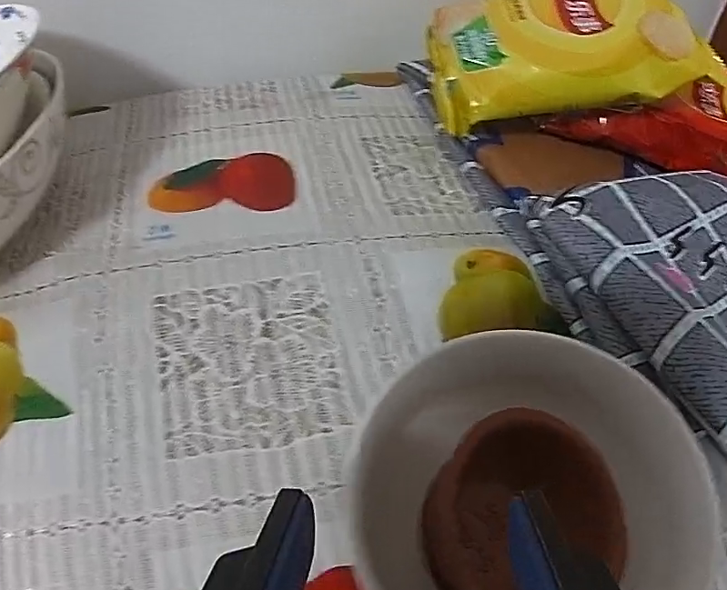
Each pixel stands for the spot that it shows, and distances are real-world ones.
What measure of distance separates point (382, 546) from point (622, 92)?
0.928 feet

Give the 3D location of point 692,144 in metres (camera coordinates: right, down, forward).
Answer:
(0.215, -0.107, 0.317)

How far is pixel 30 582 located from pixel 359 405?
0.498 feet

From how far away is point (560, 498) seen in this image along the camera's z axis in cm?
16.3

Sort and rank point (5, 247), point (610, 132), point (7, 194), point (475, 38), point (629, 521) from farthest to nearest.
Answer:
point (610, 132)
point (475, 38)
point (5, 247)
point (7, 194)
point (629, 521)

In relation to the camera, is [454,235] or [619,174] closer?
[454,235]

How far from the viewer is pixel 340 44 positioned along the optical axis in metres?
0.392

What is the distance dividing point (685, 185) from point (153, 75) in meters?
0.354

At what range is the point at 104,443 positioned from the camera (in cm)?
20.2

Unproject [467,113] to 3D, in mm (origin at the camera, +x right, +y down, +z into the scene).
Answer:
(59, -108, 314)

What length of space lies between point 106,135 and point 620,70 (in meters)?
0.318

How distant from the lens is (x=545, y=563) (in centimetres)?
8.2

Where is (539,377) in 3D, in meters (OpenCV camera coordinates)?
(0.061, 0.028, 0.185)

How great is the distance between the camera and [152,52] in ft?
1.147

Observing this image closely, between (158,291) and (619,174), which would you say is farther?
(619,174)

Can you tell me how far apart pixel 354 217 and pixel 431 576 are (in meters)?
0.192

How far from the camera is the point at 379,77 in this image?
1.297 ft

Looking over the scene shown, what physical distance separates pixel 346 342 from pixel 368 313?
0.061ft

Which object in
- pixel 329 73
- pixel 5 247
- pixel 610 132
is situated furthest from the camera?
pixel 329 73

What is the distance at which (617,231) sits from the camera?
0.237m

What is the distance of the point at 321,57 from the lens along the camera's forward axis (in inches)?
15.56

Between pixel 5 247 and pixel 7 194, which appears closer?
pixel 7 194

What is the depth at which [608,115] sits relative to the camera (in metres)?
0.327
